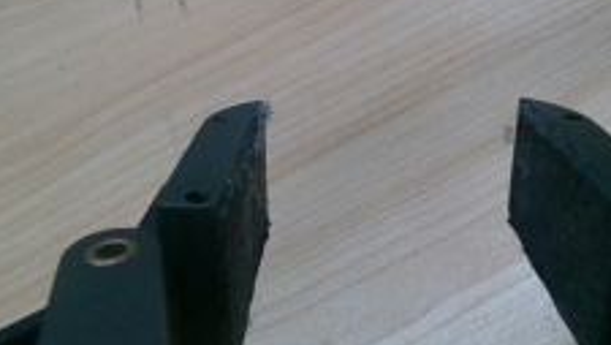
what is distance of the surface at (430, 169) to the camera 0.199 m
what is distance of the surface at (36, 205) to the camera 0.237 m
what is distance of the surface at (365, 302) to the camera 0.183 m
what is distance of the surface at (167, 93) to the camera 0.250 m
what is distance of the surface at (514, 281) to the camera 0.174 m
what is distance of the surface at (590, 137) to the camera 0.085 m
